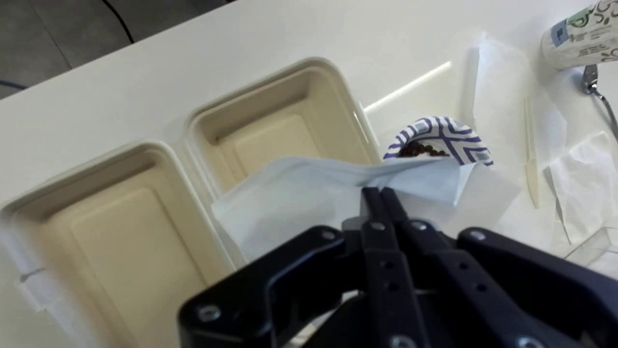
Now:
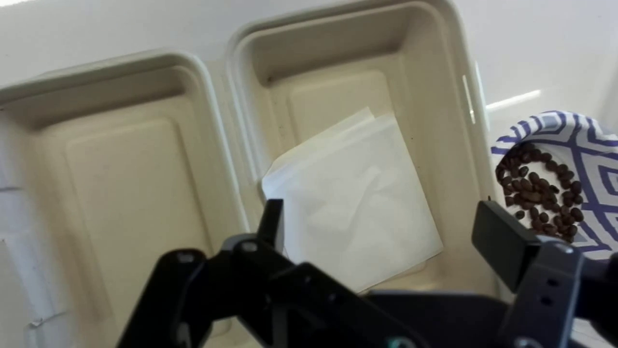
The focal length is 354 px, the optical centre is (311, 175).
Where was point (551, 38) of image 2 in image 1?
[414, 62]
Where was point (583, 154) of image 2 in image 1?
[451, 142]
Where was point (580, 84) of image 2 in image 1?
[441, 90]
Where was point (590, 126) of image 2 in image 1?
[448, 124]
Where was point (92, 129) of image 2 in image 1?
[88, 208]
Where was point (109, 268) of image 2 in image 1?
[126, 310]
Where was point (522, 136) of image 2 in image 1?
[404, 141]
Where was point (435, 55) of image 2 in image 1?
[332, 100]
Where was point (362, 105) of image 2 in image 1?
[290, 142]
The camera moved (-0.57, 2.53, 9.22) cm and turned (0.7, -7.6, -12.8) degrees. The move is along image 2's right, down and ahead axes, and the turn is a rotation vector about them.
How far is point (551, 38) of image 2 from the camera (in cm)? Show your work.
Match in image 1: (414, 62)
Lens distortion: small
Without the rotation = (414, 62) rotated by (-0.7, 7.6, 12.8) degrees = (490, 93)
Shift in x = 490 - 551 = -61 px
Pixels from centre = 490 - 311 = 179 px
Depth = (focal length * move right - pixels from centre * move ahead) / shift = (354 * (-0.57) - 179 * 9.22) / (-61) = (-201.78 - 1650.38) / (-61) = -1852.16 / (-61) = 30.4 cm
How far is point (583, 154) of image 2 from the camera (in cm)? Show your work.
Match in image 1: (451, 142)
Lens distortion: small
Without the rotation = (451, 142) rotated by (-0.7, 7.6, 12.8) degrees = (512, 184)
Shift in x = 512 - 583 = -71 px
Pixels from centre = 512 - 311 = 201 px
Depth = (focal length * move right - pixels from centre * move ahead) / shift = (354 * (-0.57) - 201 * 9.22) / (-71) = (-201.78 - 1853.22) / (-71) = -2055 / (-71) = 28.9 cm
